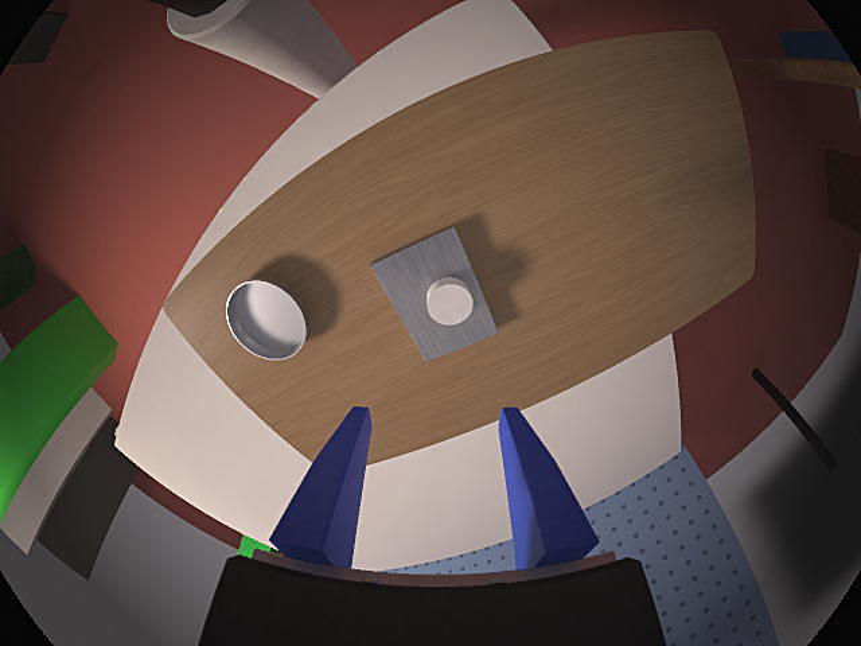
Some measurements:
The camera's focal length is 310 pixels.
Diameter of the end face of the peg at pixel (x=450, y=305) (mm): 31 mm
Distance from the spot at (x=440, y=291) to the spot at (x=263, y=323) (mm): 150 mm
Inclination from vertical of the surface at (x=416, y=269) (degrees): 90 deg
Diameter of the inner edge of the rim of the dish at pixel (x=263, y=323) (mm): 70 mm
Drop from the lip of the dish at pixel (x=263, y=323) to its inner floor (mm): 11 mm
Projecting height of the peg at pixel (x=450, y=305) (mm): 12 mm
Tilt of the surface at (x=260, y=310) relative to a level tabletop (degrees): 0 deg
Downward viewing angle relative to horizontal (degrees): 60 deg
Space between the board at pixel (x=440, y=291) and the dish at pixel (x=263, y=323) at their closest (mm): 62 mm
